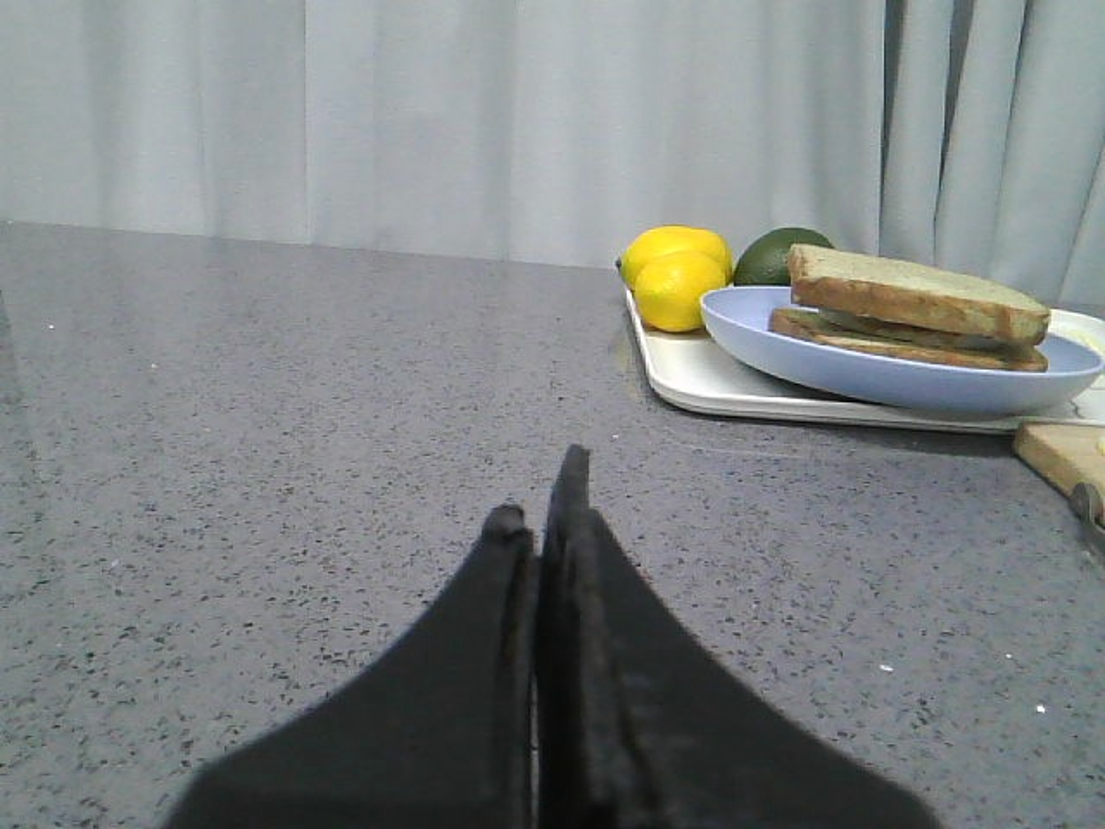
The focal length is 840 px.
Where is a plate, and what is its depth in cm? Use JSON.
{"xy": [891, 387], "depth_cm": 42.1}
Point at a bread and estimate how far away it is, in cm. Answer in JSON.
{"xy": [853, 284], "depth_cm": 47.2}
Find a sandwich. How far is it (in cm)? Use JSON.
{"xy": [900, 310], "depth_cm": 46.9}
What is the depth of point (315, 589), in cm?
28.0
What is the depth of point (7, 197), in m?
0.77
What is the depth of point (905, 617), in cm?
29.2
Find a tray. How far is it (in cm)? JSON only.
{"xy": [688, 370], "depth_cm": 51.5}
